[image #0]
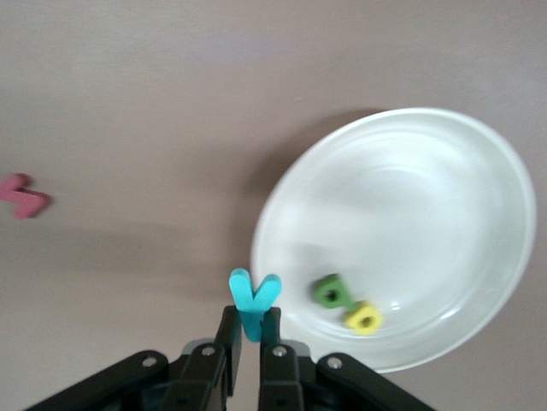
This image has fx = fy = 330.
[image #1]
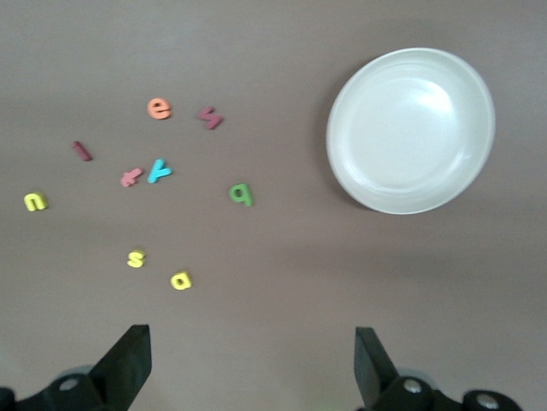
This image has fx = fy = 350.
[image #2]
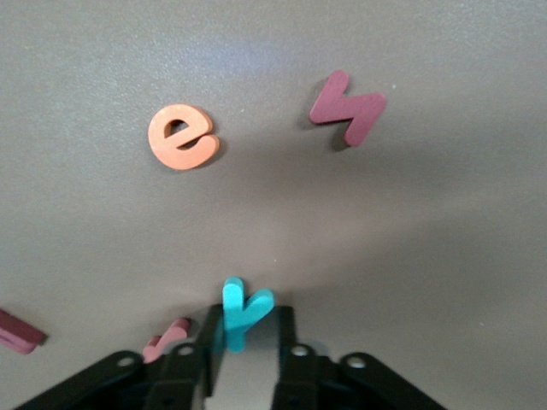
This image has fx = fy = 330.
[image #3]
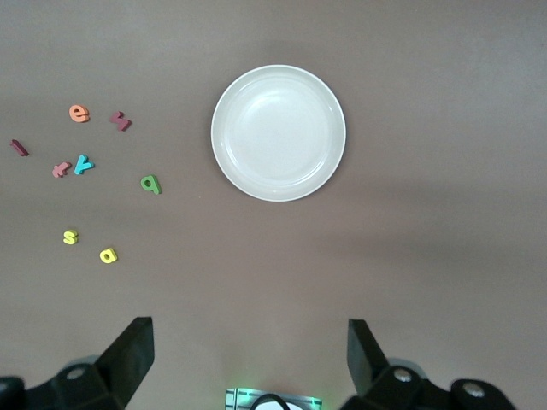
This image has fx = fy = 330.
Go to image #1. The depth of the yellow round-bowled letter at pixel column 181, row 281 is 0.522 meters.
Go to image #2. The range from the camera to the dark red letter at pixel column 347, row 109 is 0.129 meters.
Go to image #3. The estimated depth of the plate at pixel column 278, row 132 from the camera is 0.506 meters.
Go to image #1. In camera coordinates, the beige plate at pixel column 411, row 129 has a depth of 0.436 meters.
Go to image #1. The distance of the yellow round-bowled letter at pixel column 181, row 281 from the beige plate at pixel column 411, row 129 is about 0.384 meters.
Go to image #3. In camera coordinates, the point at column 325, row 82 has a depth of 0.484 meters.
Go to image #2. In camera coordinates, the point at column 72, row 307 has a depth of 0.157 meters.
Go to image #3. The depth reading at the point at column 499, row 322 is 0.585 meters.
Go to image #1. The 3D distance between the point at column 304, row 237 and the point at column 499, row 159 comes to 0.275 meters.
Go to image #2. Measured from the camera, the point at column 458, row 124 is 0.138 meters away.
